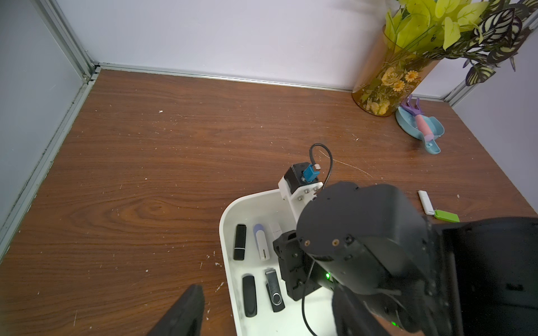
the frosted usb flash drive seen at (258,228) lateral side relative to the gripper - Left
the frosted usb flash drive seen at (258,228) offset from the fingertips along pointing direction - 20.1 centimetres
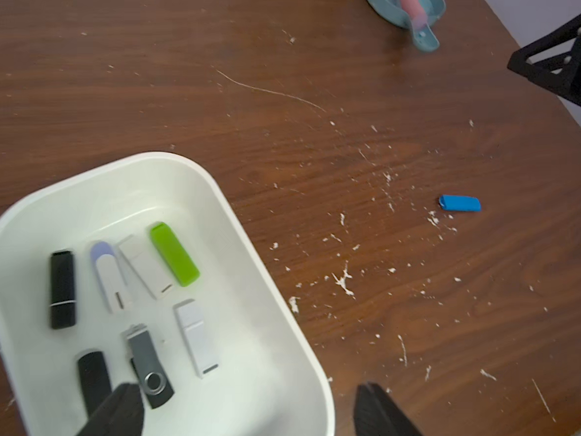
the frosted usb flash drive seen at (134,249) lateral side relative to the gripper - Left
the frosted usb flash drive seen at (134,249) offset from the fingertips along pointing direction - 17.7 centimetres
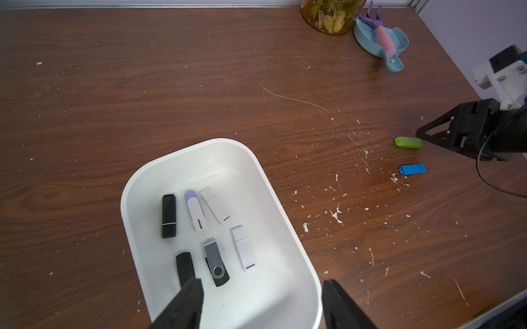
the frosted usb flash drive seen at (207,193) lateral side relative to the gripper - Left
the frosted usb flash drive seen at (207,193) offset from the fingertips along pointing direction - 17.8 centimetres
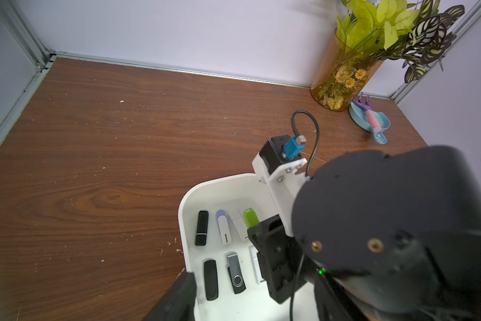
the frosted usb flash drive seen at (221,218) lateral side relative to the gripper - Left
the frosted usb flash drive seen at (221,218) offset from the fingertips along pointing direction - 18.8 centimetres
